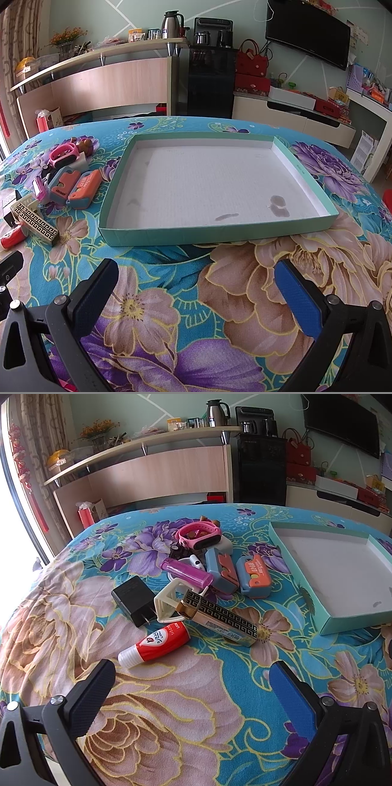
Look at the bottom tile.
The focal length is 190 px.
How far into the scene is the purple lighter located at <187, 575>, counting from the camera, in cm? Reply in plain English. From the lens, the purple lighter located at <187, 575> is about 21.8 cm away.
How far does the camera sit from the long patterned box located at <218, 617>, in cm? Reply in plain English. The distance from the camera to the long patterned box located at <218, 617> is 16.5 cm.
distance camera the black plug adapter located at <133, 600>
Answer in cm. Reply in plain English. From the lens, the black plug adapter located at <133, 600> is about 20.0 cm away.
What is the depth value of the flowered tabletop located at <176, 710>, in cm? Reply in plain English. Looking through the camera, the flowered tabletop located at <176, 710> is about 13.2 cm away.
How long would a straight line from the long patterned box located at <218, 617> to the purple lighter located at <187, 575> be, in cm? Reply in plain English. The Euclidean distance from the long patterned box located at <218, 617> to the purple lighter located at <187, 575> measures 7.4 cm.
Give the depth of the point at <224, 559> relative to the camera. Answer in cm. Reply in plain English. The distance between the lens and the point at <224, 559> is 24.4 cm.
